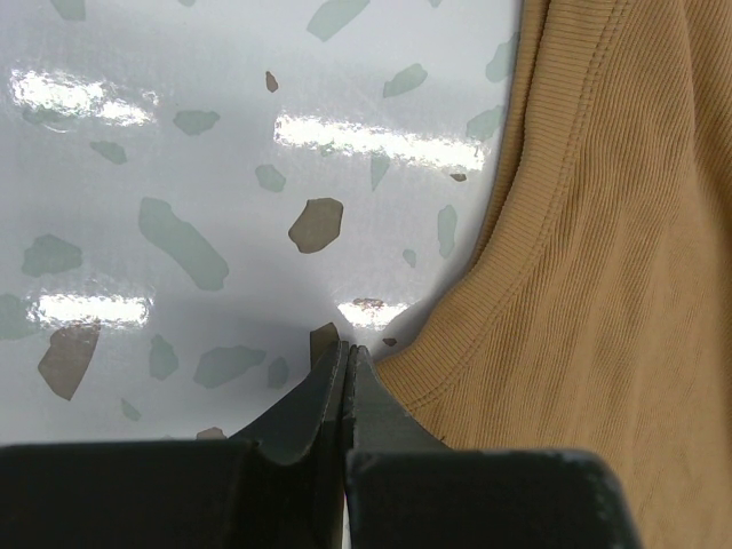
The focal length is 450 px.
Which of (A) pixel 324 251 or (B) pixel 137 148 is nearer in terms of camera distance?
(B) pixel 137 148

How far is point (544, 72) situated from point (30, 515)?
0.516 feet

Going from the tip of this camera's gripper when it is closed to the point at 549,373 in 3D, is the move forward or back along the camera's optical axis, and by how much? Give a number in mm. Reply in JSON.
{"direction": "forward", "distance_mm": 20}

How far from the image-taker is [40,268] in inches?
4.63

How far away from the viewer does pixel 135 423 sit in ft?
0.452

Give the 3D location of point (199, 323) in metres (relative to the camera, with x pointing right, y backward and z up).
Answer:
(-0.053, -0.135, -0.014)

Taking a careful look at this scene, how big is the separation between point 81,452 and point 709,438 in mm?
284

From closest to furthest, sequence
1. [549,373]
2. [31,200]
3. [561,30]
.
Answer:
[31,200] → [561,30] → [549,373]

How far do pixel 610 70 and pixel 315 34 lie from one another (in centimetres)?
9.5

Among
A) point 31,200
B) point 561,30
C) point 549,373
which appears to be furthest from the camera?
point 549,373

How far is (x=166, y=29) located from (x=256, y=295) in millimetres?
75

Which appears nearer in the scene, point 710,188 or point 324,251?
point 324,251

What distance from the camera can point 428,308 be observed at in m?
0.158

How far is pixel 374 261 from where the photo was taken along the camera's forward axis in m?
0.146

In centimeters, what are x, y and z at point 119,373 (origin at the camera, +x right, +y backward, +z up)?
(-7.6, -13.2, -2.8)

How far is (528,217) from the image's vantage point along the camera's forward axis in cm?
14.8

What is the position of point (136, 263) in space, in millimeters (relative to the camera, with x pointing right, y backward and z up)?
(-67, -124, 4)

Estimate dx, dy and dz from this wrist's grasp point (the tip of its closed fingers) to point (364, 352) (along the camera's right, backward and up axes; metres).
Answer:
(0.005, 0.017, 0.003)

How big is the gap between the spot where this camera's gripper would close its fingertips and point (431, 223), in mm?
51

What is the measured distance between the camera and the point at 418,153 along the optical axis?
0.140 meters

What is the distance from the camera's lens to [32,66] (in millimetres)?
105

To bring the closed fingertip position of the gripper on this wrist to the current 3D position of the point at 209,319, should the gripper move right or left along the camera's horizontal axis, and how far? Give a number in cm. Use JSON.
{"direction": "left", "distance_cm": 4.2}

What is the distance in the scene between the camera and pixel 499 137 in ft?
0.481

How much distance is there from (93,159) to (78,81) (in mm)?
19

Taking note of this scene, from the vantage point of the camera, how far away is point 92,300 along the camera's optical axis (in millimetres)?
124

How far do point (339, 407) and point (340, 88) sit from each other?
88 mm
